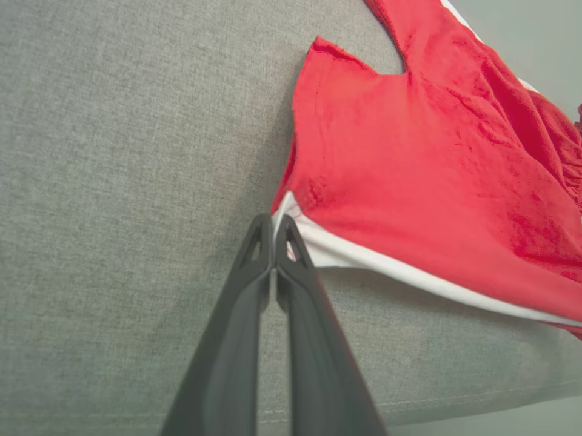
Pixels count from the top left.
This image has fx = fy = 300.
Point x=379, y=307 sits 18.0 cm from the camera.
Point x=105, y=307 sits 11.3 cm from the camera.
Point x=134, y=76 sits 13.1 cm from the camera.
Point x=394, y=349 sits 18.4 cm from the camera.
